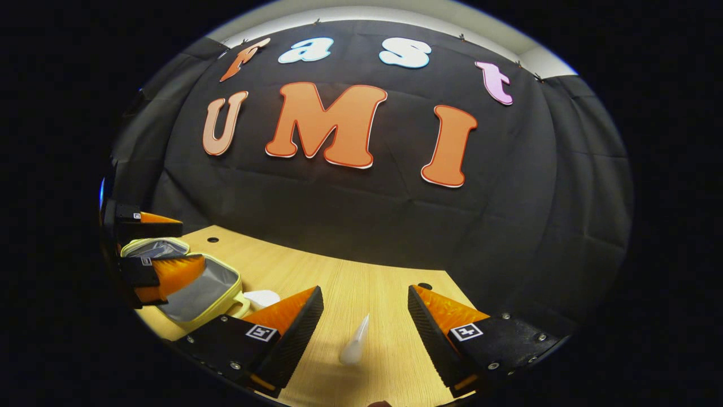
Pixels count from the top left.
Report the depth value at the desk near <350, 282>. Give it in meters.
0.506m
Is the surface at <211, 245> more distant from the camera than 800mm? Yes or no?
no
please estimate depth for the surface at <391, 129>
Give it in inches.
19.0in
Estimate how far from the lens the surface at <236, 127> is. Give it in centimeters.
47.7cm
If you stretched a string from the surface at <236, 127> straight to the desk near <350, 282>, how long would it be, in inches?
28.8in
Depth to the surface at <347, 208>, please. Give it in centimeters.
56.1cm
